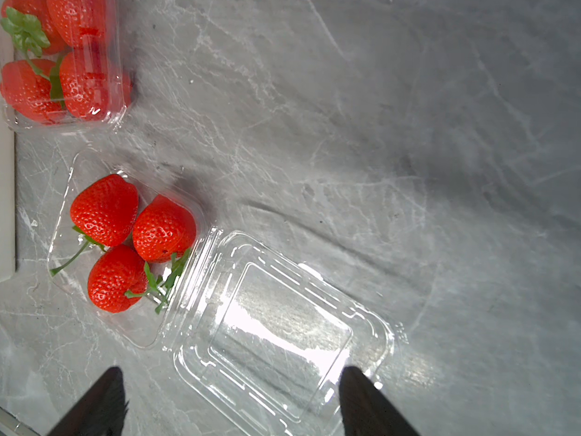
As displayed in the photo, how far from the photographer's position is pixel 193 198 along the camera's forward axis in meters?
0.20

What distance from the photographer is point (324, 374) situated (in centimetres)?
20.1

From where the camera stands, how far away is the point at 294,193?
7.35 inches

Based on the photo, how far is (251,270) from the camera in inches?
7.86

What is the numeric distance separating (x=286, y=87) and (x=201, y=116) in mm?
56

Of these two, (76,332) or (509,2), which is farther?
(76,332)

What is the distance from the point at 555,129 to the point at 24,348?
0.41 m

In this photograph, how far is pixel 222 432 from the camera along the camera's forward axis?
223mm

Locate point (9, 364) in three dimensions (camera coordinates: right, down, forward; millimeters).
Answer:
(-275, 135, 265)

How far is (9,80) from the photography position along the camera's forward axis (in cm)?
17.1

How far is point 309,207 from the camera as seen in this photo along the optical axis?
0.611 ft

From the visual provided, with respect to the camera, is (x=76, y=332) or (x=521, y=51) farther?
(x=76, y=332)

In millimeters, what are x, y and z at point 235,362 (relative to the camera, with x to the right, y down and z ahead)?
(-39, 91, 212)

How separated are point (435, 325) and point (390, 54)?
13.3cm

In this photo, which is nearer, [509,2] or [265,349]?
[509,2]

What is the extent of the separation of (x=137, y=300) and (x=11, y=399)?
0.716 ft

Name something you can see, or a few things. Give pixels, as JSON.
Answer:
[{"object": "open container", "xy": [128, 243]}]

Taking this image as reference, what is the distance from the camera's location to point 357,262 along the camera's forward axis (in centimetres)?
18.6
